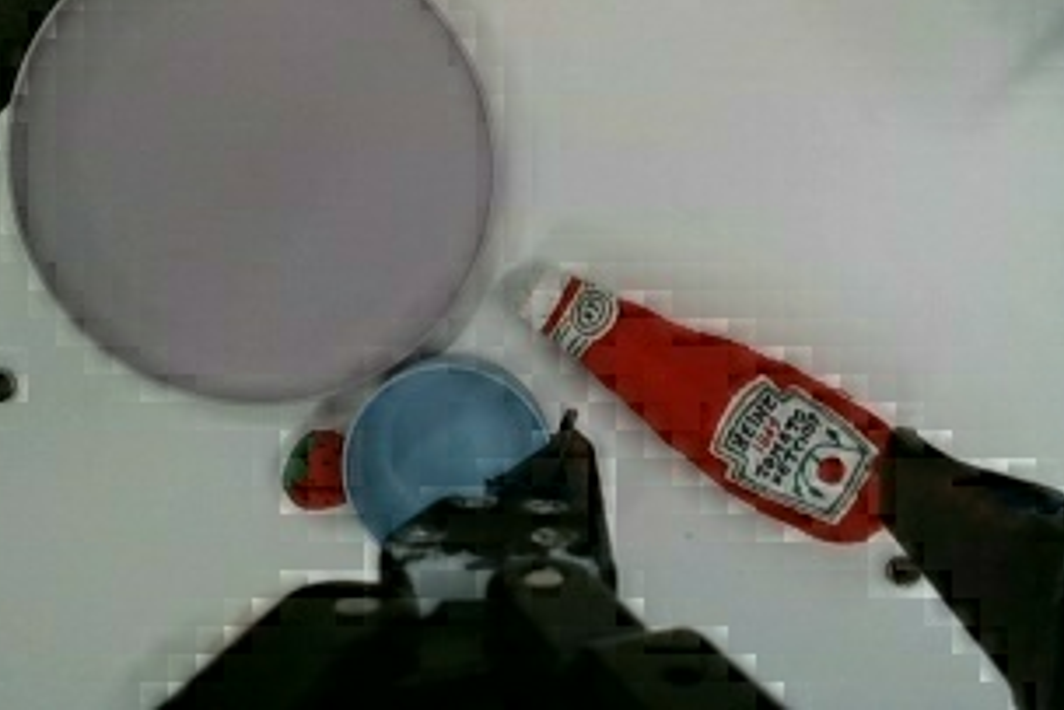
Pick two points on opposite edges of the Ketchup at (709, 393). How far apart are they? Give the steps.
Actual span ≈ 5.7 cm
Endpoints: (683, 448), (734, 344)
Span in the image = sqrt((734 - 683)^2 + (448 - 344)^2) = 116 px
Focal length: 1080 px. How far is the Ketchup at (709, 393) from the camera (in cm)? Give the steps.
Distance = focal length * actual span / span in the image = 1080 * 5.7 / 116 = 53.1 cm
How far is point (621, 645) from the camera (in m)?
0.090
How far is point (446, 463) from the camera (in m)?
0.537
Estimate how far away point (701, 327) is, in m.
0.564
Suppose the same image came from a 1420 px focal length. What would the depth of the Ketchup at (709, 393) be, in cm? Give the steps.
Distance = focal length * actual span / span in the image = 1420 * 5.7 / 116 = 69.8 cm
